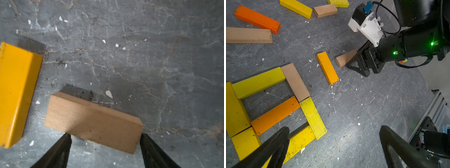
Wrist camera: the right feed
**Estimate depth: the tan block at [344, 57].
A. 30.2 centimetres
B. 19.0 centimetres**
A

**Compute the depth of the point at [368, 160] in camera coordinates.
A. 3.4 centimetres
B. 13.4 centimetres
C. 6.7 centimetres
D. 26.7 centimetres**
D

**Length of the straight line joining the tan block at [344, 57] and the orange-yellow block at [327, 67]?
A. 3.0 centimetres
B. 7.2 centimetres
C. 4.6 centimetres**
B

